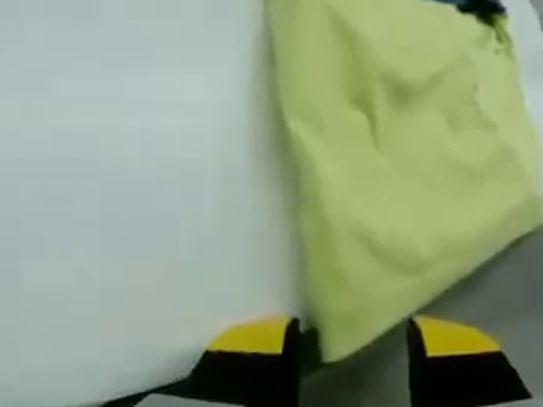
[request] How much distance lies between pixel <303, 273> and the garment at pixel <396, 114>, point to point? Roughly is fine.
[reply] Looks like 10 centimetres.
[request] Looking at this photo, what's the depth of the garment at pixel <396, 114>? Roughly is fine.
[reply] About 17 centimetres from the camera.
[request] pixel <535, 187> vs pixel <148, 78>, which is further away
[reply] Pixel <535, 187> is the more distant one.
